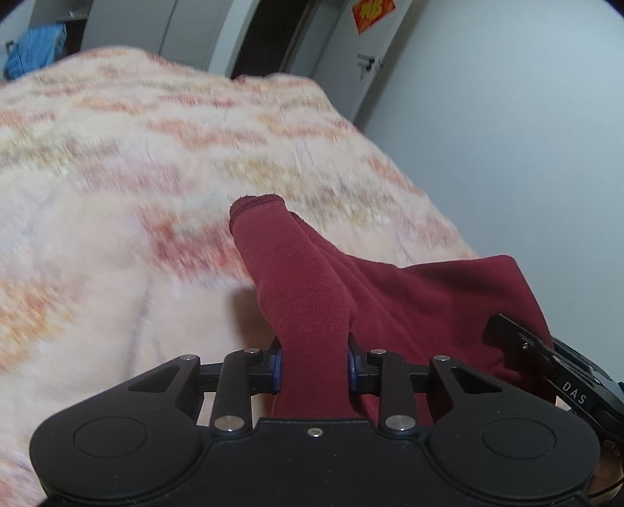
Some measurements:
Measured from the camera, is pixel (479, 215) farther than pixel (290, 19)?
nope
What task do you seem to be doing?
I seem to be handling a piece of dark red cloth over a bed, perhaps to fold or move it.
Which of the wall at (507, 137) and pixel (213, 286) is at the front, depth-wise?
pixel (213, 286)
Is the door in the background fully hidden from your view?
No, part of the door can be seen in the background.
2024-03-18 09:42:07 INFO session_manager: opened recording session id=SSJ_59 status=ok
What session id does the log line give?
The session id in the log line is SSJ_59.
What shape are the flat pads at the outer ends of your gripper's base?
Round, like discs
How much larger is the depth of pixel (516, 165) than that of pixel (247, 304)?
0.93 metres
distance from camera to pixel (515, 183)?
1.24 metres
